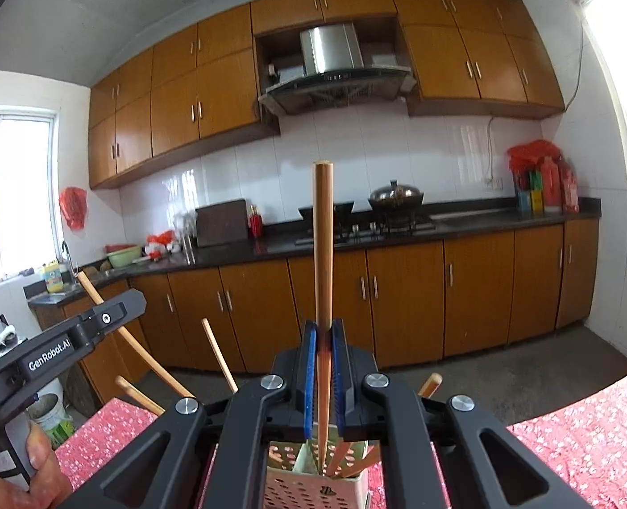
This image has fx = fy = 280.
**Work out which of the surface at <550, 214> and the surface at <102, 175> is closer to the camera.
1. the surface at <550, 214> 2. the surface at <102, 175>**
1. the surface at <550, 214>

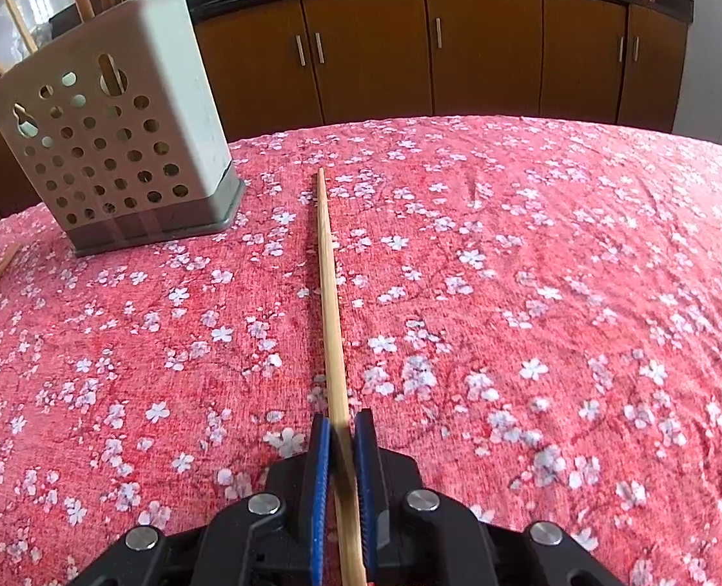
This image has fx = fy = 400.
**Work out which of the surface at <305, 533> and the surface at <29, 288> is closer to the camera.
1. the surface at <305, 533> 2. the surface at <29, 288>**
1. the surface at <305, 533>

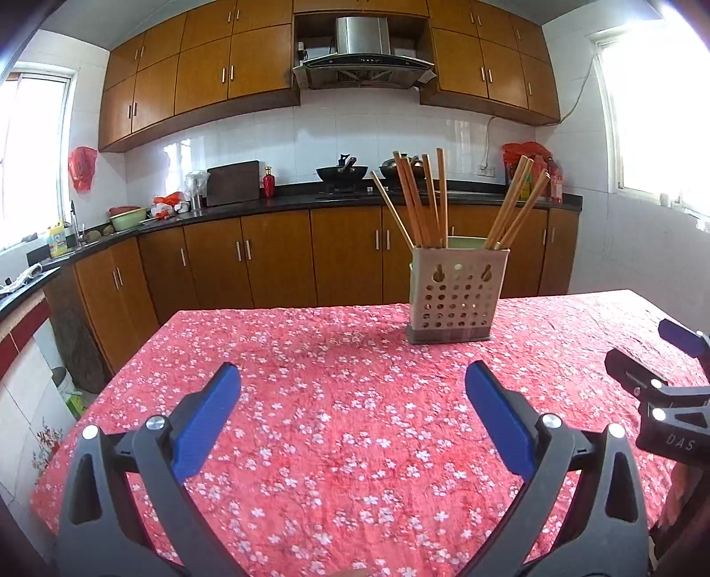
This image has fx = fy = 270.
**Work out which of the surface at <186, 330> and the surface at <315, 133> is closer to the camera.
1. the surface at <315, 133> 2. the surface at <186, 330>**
2. the surface at <186, 330>

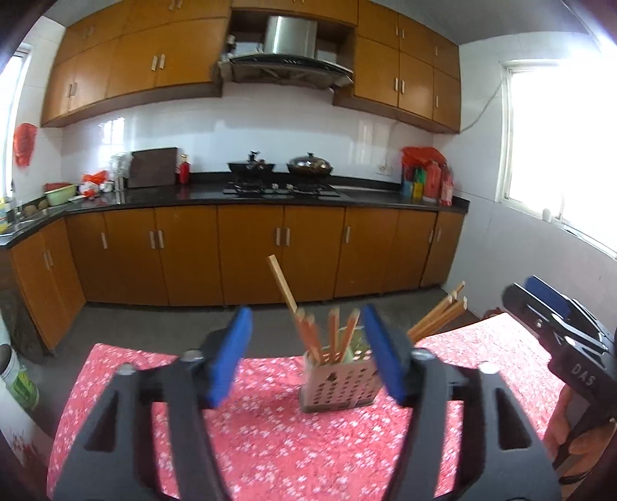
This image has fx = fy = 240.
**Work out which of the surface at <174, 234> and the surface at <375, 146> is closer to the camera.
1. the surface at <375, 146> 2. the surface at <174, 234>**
2. the surface at <174, 234>

